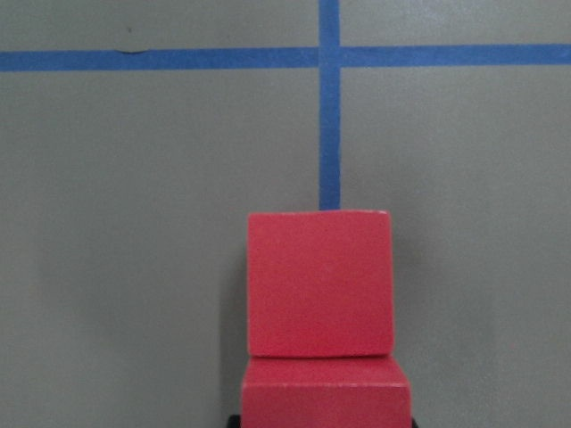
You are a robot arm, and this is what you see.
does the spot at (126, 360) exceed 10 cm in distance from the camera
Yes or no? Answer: Yes.
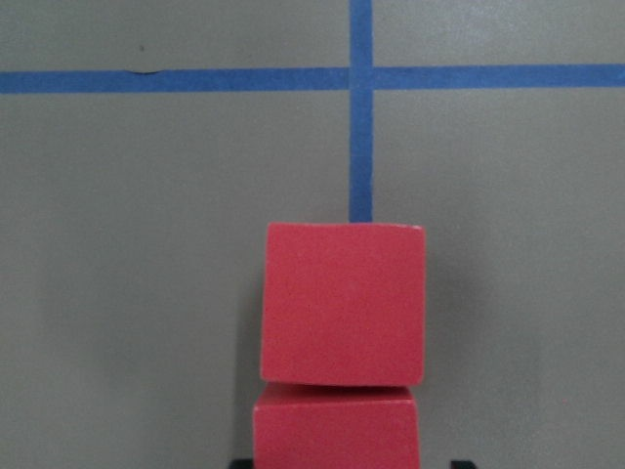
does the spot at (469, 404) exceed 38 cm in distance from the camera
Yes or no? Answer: No.
